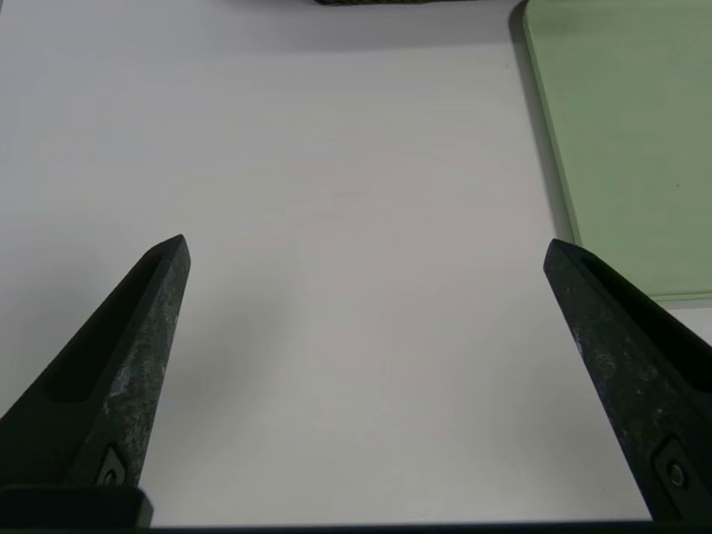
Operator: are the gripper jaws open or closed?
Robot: wide open
Operator: So how far away from us is the white bench at (x=363, y=149) in this picture, in cm? Roughly is fine.
Robot: The depth is 35 cm.
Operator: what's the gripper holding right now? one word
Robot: Nothing
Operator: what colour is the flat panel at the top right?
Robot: light green
